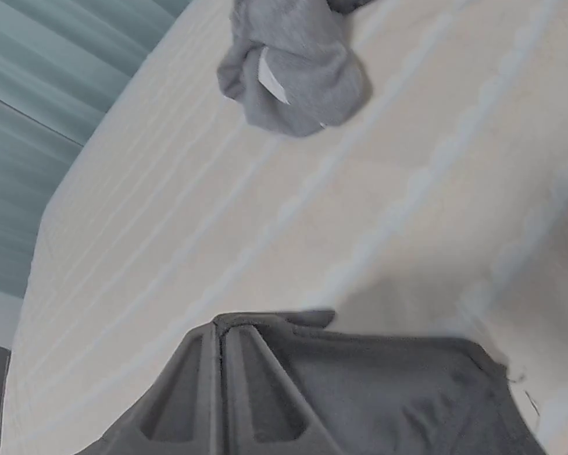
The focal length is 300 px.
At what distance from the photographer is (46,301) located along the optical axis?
0.672m

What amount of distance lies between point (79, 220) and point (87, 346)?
441 millimetres

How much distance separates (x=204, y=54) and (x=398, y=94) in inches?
19.38

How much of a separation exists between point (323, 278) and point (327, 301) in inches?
0.70

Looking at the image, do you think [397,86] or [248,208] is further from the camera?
[248,208]

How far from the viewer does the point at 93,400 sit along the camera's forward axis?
1.175 feet

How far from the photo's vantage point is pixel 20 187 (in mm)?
1290

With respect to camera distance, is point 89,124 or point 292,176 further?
point 89,124

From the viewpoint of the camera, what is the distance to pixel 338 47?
9.30 inches

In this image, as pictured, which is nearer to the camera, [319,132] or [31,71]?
[319,132]

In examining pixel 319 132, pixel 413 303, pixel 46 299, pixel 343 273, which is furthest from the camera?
pixel 46 299

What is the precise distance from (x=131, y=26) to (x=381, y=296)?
54.96 inches

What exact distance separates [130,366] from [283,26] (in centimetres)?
42.0

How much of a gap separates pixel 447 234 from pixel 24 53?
1.566m

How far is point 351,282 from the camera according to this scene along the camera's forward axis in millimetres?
219

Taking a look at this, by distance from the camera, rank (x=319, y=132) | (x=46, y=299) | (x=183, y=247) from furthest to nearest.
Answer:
(x=46, y=299), (x=183, y=247), (x=319, y=132)

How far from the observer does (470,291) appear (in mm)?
171

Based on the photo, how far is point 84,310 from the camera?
1.565 ft

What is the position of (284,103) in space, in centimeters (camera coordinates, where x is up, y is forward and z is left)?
(12.7, 29.8, -0.4)

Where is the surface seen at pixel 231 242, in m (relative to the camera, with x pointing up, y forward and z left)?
(-0.016, 0.307, 0.053)

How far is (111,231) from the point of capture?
1.716ft

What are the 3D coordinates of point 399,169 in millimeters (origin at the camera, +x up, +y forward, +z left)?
(41, 222, -88)

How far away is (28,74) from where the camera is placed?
918 millimetres
